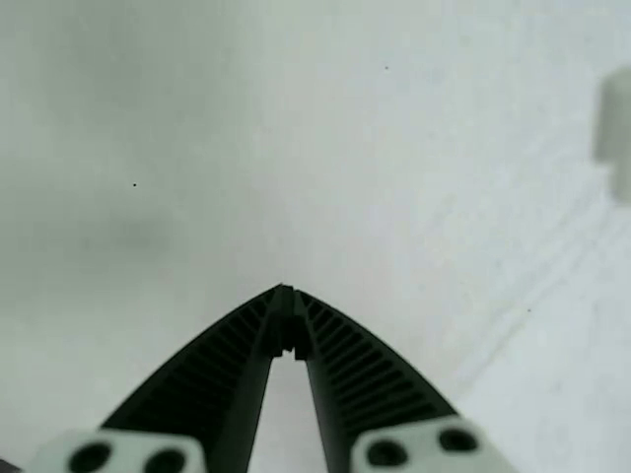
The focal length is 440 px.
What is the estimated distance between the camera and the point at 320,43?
0.153m

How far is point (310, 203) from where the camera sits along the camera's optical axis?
0.173m

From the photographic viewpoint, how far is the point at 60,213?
176mm

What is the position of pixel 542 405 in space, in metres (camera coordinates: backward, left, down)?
(-0.204, -0.104, 0.077)

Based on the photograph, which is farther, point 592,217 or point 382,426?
point 592,217

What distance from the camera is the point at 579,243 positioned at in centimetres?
17.7

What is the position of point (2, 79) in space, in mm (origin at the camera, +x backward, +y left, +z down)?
(-159, 112, -56)

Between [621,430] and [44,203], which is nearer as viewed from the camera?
[44,203]

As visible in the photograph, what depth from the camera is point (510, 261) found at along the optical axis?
180 millimetres

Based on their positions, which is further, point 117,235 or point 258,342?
point 117,235

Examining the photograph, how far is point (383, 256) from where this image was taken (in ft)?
0.590

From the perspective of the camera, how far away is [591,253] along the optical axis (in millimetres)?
178

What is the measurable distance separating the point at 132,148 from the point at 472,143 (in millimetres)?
126

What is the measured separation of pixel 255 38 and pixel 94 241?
102 millimetres

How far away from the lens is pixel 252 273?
18.3 centimetres

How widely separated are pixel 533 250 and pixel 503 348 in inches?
1.82

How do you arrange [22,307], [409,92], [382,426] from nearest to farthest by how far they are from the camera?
[382,426] < [409,92] < [22,307]

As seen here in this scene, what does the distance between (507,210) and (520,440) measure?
0.383 feet

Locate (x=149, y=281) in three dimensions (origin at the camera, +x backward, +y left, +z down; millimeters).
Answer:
(-186, 69, 19)

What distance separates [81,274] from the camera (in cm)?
18.5

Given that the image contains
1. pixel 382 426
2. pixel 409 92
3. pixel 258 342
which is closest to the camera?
pixel 382 426

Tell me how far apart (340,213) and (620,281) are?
118 millimetres

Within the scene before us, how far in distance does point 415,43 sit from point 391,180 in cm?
4.8
